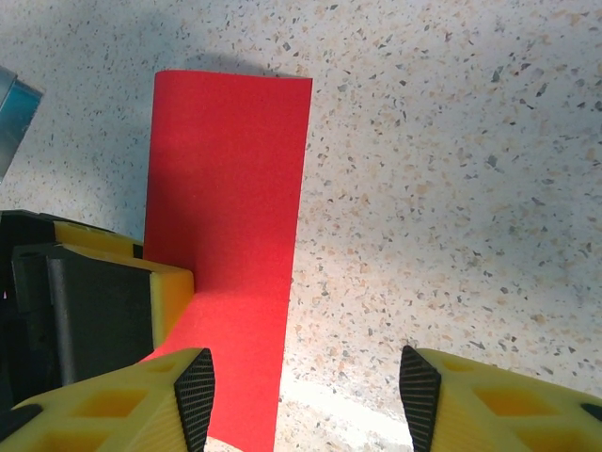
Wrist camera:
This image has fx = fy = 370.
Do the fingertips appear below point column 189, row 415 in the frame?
No.
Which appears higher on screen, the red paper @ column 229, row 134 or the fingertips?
The red paper @ column 229, row 134 is higher in the image.
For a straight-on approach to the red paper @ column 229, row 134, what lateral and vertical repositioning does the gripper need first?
Shift 39 millimeters left and 33 millimeters up.
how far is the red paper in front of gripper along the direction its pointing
122 millimeters forward.
